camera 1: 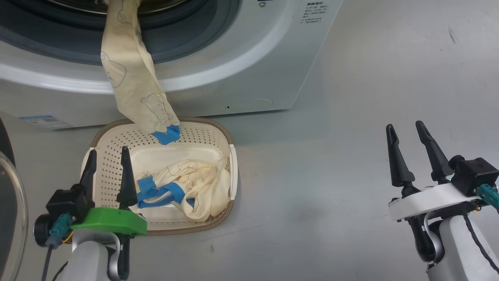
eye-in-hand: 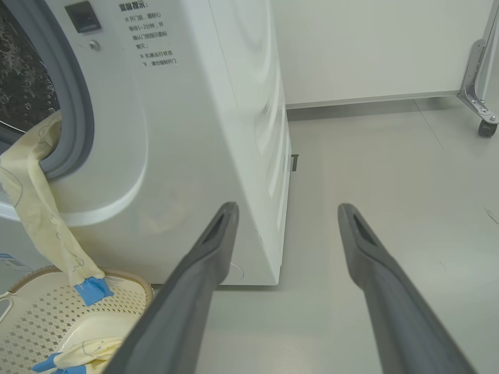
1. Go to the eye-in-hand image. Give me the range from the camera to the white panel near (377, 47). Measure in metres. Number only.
0.643
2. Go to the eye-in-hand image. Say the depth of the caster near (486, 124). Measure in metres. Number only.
0.587
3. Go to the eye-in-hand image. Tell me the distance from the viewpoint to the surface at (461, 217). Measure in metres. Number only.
0.455
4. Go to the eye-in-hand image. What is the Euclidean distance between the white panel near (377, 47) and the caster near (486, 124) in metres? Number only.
0.348
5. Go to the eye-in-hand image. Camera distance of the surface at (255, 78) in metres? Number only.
0.329
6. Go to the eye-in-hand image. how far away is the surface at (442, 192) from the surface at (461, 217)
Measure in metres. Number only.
0.072
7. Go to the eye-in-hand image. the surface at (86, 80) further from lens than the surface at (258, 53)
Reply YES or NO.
NO.
